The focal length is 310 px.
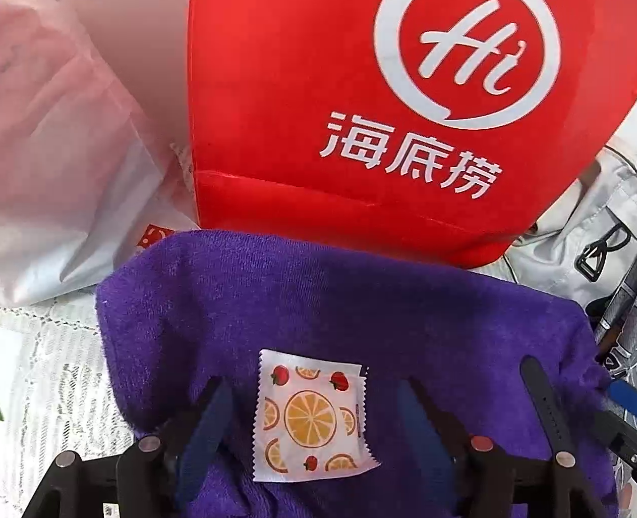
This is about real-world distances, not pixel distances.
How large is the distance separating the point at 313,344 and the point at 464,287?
4.05 inches

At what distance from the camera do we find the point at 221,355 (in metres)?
0.14

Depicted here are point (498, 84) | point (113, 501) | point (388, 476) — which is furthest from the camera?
point (388, 476)

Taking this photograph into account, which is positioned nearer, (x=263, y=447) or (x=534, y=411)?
(x=263, y=447)

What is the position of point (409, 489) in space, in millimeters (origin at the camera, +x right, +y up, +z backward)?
(51, -123, -128)

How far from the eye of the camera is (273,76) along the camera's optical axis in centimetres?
11.3

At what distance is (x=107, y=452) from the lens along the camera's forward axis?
107 millimetres

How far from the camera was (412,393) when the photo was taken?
9.6 centimetres

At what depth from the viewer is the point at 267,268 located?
15.6cm

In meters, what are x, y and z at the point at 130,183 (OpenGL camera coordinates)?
(-0.101, 0.045, -0.144)

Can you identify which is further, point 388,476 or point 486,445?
point 388,476

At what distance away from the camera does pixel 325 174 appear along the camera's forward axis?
0.16 m

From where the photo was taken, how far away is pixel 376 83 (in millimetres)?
113

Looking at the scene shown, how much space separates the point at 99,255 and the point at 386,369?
173mm

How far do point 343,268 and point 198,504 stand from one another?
0.461 ft

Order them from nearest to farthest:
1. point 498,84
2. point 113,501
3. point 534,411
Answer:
point 113,501, point 498,84, point 534,411

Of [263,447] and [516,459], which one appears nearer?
[516,459]

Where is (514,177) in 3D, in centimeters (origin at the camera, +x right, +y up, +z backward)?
(11.0, 5.0, -14.7)

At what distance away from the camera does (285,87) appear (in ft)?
0.39

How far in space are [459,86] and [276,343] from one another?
0.15m

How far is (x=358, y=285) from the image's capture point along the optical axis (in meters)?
0.17

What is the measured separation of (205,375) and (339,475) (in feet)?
0.27
